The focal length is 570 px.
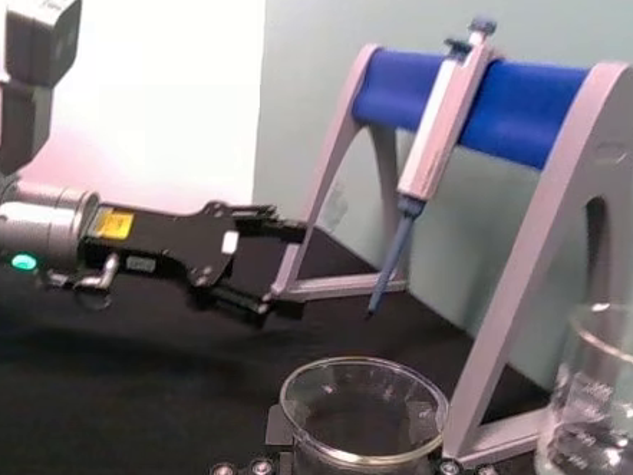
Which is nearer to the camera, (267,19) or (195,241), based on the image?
(195,241)

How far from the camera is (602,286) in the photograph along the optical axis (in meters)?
0.393

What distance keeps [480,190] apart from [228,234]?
28.7 cm

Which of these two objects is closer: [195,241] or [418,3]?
[195,241]

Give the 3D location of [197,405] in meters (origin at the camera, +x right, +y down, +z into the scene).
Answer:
(-0.088, 0.124, 0.416)

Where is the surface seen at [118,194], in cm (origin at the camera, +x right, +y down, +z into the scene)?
(-37.1, -8.0, 106.3)

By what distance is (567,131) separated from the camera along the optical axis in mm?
340

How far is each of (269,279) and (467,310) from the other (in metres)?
0.228

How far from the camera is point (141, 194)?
107.8 cm

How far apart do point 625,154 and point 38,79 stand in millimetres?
340

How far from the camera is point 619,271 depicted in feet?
1.279

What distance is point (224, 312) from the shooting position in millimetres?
361

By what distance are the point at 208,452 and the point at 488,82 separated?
326 mm

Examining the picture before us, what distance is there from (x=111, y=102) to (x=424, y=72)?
2.301ft

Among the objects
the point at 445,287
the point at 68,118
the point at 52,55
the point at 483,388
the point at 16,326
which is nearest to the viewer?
the point at 52,55

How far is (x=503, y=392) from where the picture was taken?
480 mm

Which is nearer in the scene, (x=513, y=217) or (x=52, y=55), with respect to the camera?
(x=52, y=55)

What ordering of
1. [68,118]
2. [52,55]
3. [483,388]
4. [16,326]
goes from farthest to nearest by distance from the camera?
[68,118] → [16,326] → [483,388] → [52,55]

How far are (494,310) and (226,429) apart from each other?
0.659 feet

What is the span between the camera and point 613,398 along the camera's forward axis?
0.321m

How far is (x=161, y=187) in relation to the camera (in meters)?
1.085

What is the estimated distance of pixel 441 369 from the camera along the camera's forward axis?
19.90 inches

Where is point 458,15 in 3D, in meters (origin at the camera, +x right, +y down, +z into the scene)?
(0.146, -0.229, 0.581)
